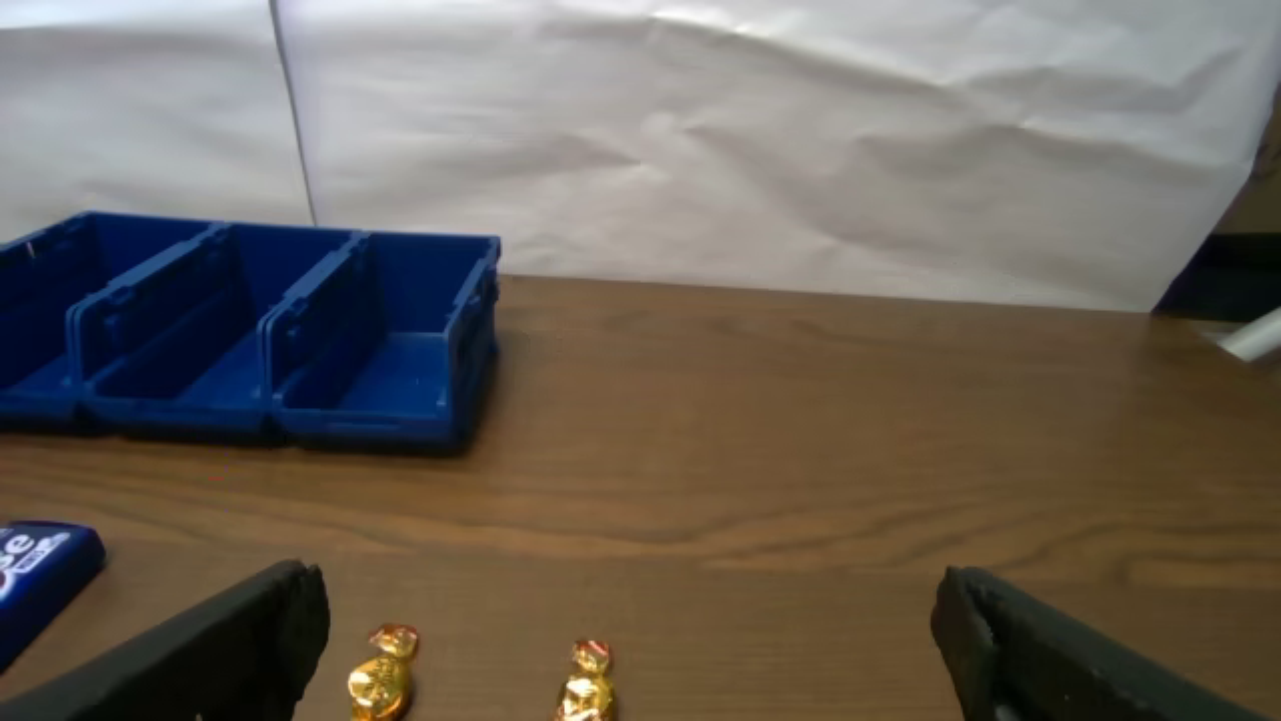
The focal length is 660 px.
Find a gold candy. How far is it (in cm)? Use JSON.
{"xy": [381, 681], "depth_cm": 24.2}
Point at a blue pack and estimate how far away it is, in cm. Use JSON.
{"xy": [51, 551], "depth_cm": 27.3}
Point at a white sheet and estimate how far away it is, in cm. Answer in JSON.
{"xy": [927, 149], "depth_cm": 55.5}
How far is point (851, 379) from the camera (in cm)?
48.6
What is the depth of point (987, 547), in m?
0.34
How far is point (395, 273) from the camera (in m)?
0.47
